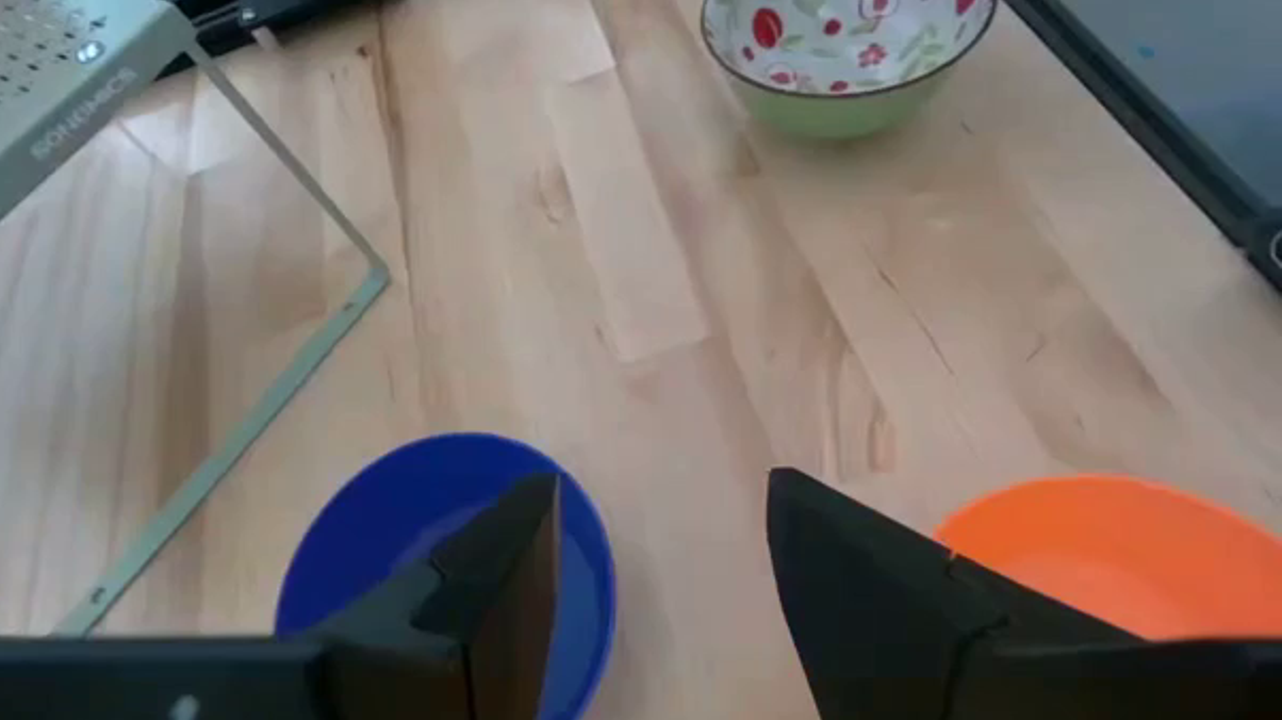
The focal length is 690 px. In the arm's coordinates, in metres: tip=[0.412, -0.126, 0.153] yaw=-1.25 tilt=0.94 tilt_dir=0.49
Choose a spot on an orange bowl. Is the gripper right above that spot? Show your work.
Orange bowl: at (1114, 542)
Where the gripper would land: (738, 676)
Gap right in the picture ≈ 0.117 m
Gap up in the picture ≈ 0.029 m
Picture right, in the arm's axes = (cos(yaw), sin(yaw)) = (cos(-1.25), sin(-1.25)) = (0.315, -0.949)
Picture up, in the arm's axes = (-sin(yaw), cos(yaw)) = (0.949, 0.315)
Move = gap right × picture right + gap up × picture up = 0.117 × (0.315, -0.949) + 0.029 × (0.949, 0.315) = (0.064, -0.102) m
New position = tip + move = (0.412, -0.126) + (0.064, -0.102) = (0.476, -0.228) m
Distance to move = √(0.064² + (-0.102)²) = 0.120 m
Lined up (within 0.02 m)? 0.120 ≥ 0.02, so no
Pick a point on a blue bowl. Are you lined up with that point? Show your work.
Blue bowl: at (426, 486)
Where the gripper would land: (738, 676)
Gap right in the picture ≈ -0.109 m
Gap up in the picture ≈ 0.066 m
Picture right, in the arm's axes = (cos(yaw), sin(yaw)) = (cos(-1.25), sin(-1.25)) = (0.315, -0.949)
Picture up, in the arm's axes = (-sin(yaw), cos(yaw)) = (0.949, 0.315)
Move = gap right × picture right + gap up × picture up = -0.109 × (0.315, -0.949) + 0.066 × (0.949, 0.315) = (0.028, 0.124) m
New position = tip + move = (0.412, -0.126) + (0.028, 0.124) = (0.440, -0.002) m
Distance to move = √(0.028² + 0.124²) = 0.127 m
Lined up (within 0.02 m)? 0.127 ≥ 0.02, so no
